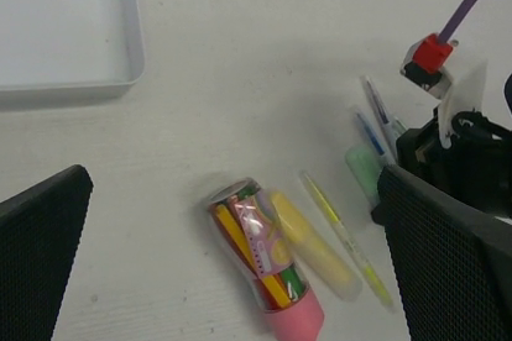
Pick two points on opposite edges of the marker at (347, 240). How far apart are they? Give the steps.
Actual size ~ 15.1 cm
Endpoints: (303, 171), (391, 308)
Size in the image = sqrt((391 - 303)**2 + (308 - 171)**2) = 163 px
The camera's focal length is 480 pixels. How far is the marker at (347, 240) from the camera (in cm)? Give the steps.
Depth = focal length * actual size / size in the image = 480 * 15.1 / 163 = 44.5 cm
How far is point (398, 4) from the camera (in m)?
0.53
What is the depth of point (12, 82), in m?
0.33
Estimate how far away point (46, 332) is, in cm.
11.6
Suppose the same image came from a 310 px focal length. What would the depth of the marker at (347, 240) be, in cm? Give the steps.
Depth = focal length * actual size / size in the image = 310 * 15.1 / 163 = 28.7 cm
